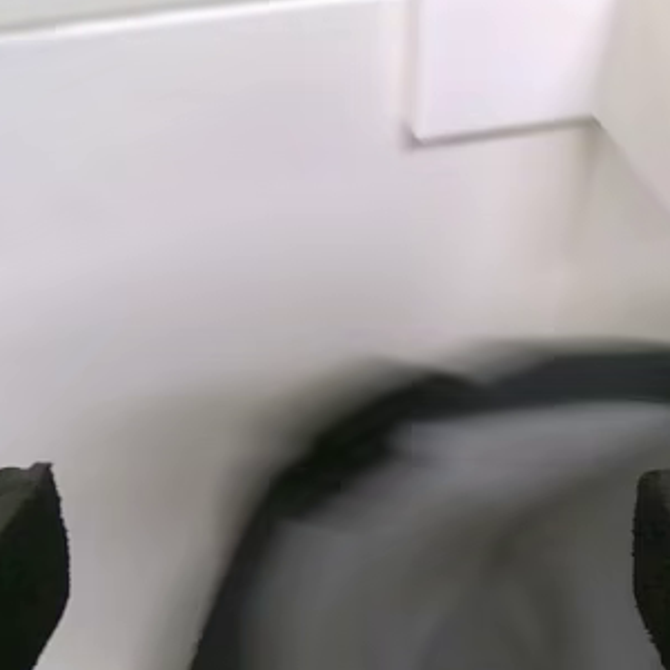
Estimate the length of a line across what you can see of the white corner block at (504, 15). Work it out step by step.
Real size ≈ 5.8 cm
Edges: (411, 21), (614, 10)
Apparent size = √((614 - 411)² + (21 - 10)²) = 203 px
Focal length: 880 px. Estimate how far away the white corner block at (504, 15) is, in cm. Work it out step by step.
Distance = focal length × real size / apparent size = 880 × 5.8 / 203 = 25.1 cm
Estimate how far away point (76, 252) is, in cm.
28.7
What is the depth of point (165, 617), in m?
0.490
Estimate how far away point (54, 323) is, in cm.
30.9
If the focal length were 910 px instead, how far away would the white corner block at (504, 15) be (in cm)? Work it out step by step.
Distance = focal length × real size / apparent size = 910 × 5.8 / 203 = 26.0 cm
